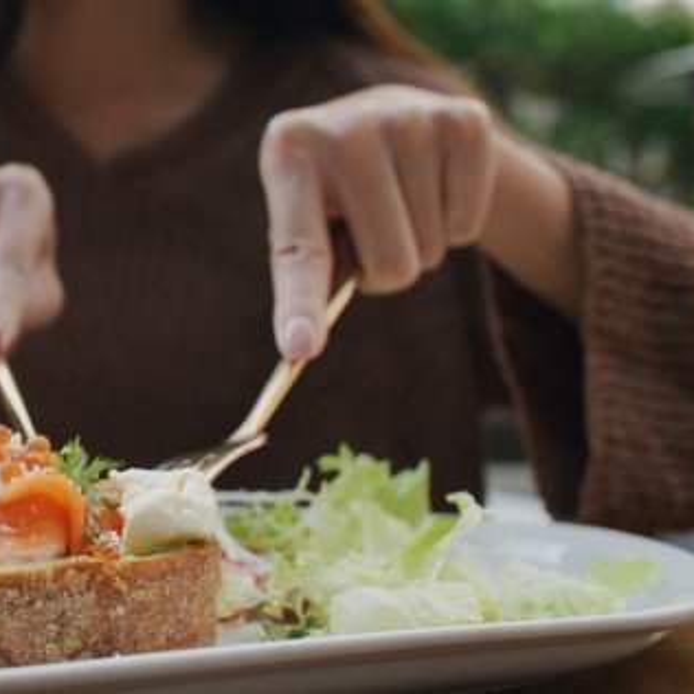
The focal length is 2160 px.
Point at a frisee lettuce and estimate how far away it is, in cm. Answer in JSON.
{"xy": [398, 561], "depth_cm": 65.1}
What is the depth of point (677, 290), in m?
0.849
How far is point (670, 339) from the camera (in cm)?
84.5
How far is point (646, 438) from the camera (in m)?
0.827
